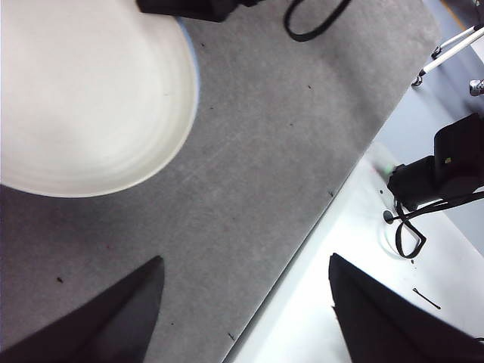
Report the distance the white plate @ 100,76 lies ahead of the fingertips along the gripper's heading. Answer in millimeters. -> About 160mm
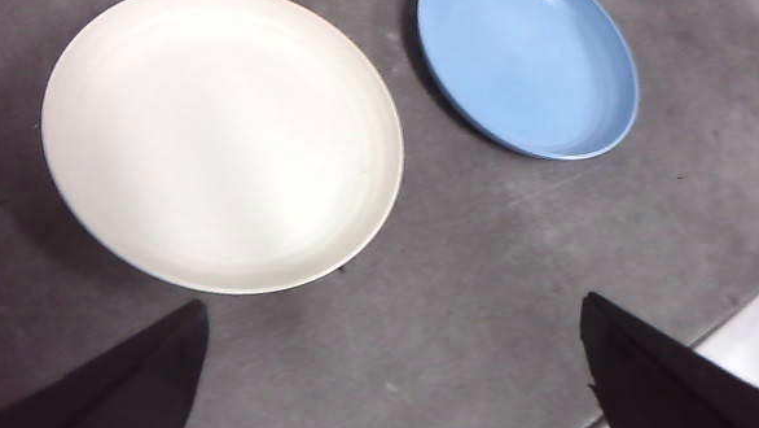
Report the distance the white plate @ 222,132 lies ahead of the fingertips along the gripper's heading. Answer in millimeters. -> About 242mm
